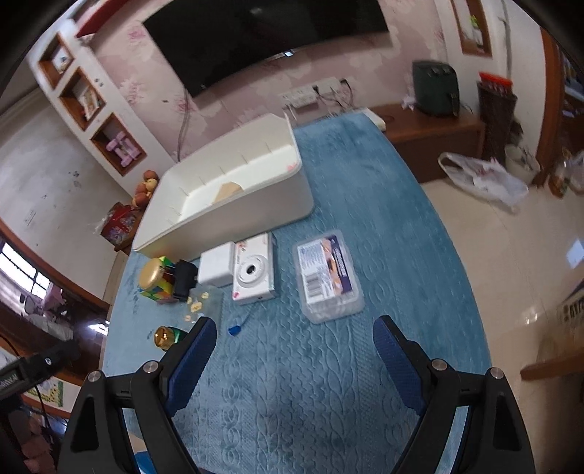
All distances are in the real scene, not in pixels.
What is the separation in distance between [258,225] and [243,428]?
262mm

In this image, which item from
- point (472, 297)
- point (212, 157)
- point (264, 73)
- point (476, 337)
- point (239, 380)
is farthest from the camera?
point (264, 73)

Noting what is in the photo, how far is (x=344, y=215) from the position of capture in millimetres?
296

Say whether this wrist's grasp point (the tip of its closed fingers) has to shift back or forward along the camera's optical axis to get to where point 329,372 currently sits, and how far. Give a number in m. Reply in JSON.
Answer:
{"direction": "forward", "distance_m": 0.071}

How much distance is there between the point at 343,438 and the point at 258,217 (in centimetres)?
28.0

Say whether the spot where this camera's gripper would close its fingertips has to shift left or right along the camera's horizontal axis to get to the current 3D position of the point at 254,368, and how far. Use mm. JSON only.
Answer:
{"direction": "left", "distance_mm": 47}

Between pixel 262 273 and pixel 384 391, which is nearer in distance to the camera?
pixel 384 391

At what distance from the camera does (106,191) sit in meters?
1.80

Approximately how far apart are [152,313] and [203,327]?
32.7 cm

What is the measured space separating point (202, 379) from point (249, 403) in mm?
76

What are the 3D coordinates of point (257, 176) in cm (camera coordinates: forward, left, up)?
(42.2, 7.4, 16.1)

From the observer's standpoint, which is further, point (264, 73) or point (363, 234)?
point (264, 73)

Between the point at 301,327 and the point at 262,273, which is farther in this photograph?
the point at 262,273

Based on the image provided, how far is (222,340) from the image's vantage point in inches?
10.28

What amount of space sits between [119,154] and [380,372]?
1657 millimetres

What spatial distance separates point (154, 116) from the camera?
0.92 m

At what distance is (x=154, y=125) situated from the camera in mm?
971

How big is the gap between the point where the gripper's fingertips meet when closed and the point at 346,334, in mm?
108

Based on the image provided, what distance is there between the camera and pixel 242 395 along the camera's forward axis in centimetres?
21.4

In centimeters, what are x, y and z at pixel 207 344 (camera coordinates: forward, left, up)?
(9.7, 4.2, -4.1)

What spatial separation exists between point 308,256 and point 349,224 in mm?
83

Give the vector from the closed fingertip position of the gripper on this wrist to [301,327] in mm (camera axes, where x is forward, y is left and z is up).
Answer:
(107, -6, -39)

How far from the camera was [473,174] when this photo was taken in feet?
2.91

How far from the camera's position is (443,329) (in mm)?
177

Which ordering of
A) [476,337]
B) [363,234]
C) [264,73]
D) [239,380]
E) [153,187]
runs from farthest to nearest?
[153,187]
[264,73]
[363,234]
[239,380]
[476,337]

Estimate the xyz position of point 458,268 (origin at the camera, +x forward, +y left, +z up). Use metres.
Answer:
(0.199, -0.179, -0.011)

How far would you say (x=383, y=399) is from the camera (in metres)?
0.17
